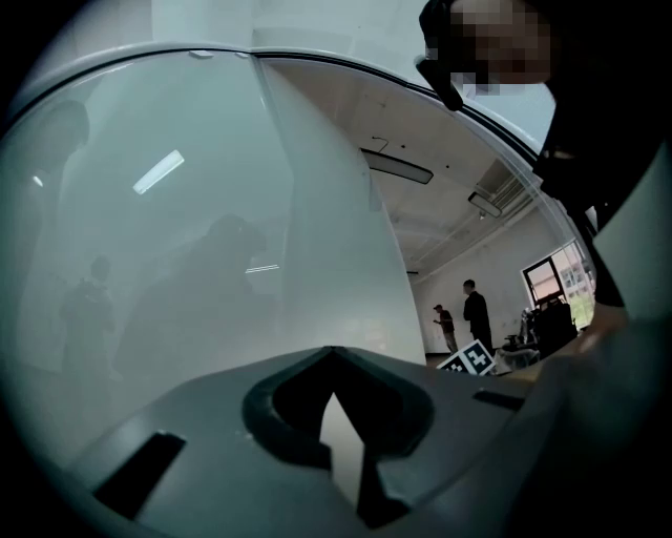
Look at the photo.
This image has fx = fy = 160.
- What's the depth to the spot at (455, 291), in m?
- Approx. 4.67 m.
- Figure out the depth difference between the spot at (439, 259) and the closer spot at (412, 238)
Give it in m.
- Approx. 0.84 m.
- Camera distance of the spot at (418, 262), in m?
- Approx. 4.73 m.
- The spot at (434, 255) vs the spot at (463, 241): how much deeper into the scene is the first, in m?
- Approx. 0.67 m.
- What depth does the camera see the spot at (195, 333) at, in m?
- Approx. 0.20 m.
